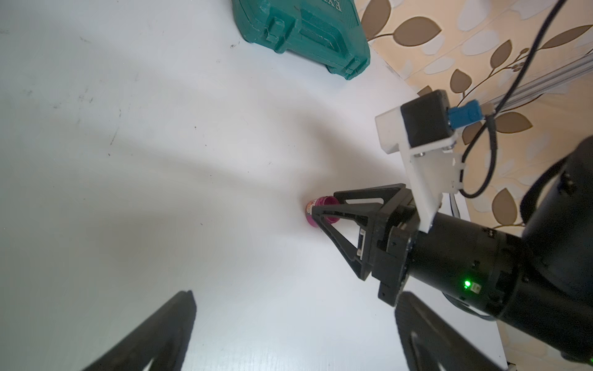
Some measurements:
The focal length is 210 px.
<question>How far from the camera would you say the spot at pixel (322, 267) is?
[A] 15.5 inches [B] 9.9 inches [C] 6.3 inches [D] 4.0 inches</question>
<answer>[B]</answer>
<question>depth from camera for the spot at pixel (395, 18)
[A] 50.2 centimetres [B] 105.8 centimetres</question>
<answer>[A]</answer>
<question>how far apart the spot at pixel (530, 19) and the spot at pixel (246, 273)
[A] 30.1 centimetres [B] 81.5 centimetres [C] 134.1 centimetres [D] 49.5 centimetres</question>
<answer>[B]</answer>
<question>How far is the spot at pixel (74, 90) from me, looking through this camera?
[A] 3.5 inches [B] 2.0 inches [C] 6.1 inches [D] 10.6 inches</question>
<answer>[C]</answer>
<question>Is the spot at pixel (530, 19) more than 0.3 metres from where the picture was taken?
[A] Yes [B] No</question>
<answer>[A]</answer>
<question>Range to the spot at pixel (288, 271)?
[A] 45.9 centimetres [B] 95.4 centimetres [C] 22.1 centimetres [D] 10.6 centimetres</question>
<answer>[C]</answer>
